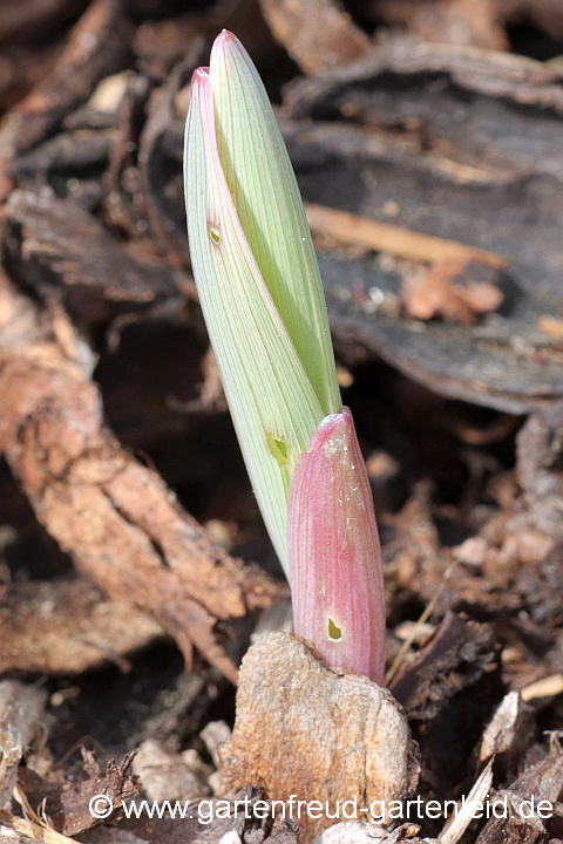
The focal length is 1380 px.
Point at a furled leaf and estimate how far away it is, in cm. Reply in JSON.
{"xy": [273, 210], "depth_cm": 13.6}
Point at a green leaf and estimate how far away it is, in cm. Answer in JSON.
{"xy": [244, 328], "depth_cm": 13.8}
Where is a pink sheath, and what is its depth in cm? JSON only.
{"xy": [338, 551], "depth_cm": 14.4}
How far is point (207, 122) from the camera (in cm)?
13.4
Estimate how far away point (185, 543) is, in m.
0.177
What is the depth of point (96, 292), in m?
0.210
